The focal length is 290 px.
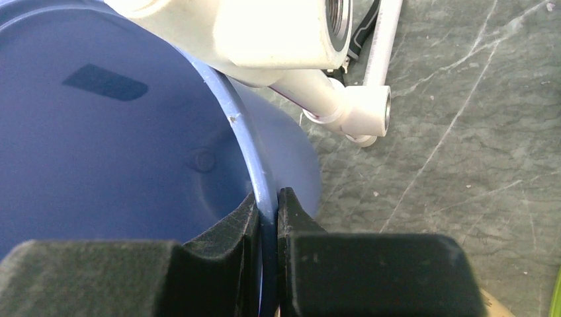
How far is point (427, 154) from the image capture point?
0.330 m

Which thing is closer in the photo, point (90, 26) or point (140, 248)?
point (140, 248)

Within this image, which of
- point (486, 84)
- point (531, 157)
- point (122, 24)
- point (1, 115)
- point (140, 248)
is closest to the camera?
point (140, 248)

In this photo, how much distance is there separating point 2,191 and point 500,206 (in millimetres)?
444

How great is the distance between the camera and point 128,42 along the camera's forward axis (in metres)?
0.181

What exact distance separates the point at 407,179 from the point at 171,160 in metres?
0.260

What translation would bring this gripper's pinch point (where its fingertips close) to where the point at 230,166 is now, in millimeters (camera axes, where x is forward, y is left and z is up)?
(115, 45, 10)

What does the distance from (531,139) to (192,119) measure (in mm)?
334

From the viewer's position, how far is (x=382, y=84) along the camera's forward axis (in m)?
0.342

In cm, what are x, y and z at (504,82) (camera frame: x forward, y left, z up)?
(30.5, -23.5, 8.0)

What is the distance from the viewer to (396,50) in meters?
0.357

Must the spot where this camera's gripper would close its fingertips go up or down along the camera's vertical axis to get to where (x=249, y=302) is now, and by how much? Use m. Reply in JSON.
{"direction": "down", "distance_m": 0.022}

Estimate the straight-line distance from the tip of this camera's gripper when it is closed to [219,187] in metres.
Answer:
0.132

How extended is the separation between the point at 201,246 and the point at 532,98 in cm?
36.3

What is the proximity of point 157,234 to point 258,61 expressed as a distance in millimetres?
230

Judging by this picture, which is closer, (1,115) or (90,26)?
(90,26)

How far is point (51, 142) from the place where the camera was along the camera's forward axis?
0.731 feet

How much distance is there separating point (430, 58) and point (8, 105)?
400mm

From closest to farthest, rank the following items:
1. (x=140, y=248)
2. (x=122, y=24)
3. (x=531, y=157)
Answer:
(x=140, y=248) < (x=122, y=24) < (x=531, y=157)

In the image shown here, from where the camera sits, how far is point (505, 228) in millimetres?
291

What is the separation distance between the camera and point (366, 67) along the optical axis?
351 mm

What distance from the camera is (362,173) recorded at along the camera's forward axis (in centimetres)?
36.0

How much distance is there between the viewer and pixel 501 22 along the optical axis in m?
0.312

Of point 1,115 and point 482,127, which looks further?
point 482,127

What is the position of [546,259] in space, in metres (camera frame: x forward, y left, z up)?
(0.275, -0.253, -0.100)

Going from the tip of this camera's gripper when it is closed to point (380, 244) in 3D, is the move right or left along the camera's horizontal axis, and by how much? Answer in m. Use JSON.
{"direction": "right", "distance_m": 0.017}

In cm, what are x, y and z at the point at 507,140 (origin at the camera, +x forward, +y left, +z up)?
(29.8, -23.3, 1.7)
